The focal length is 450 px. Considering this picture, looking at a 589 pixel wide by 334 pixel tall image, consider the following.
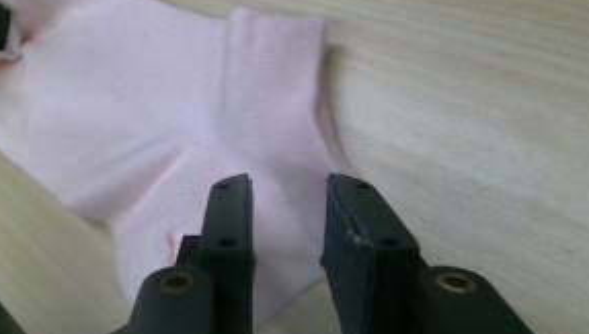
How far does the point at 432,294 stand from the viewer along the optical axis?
66 millimetres

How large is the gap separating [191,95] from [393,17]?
62mm

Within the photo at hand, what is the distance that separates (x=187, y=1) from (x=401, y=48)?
0.08 metres

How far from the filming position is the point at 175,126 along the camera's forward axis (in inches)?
5.27

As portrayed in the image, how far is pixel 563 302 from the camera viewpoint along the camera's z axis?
0.09 metres

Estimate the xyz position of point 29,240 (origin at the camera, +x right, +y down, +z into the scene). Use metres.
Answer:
(-0.098, 0.027, 0.155)

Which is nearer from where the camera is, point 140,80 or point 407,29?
point 407,29

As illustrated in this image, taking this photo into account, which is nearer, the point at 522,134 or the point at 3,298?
the point at 522,134

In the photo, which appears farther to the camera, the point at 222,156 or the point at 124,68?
the point at 124,68

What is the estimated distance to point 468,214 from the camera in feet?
0.34

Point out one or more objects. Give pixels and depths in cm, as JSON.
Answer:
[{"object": "sock", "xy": [146, 111], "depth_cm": 14.4}]

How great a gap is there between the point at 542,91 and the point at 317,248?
6.2 centimetres

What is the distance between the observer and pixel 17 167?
0.556ft

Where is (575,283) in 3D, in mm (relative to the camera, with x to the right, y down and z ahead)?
(56, 24, 94)

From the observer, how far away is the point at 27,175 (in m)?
0.17

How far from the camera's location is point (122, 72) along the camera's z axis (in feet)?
0.51

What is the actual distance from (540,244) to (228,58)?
0.285 feet

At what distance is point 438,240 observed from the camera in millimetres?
106
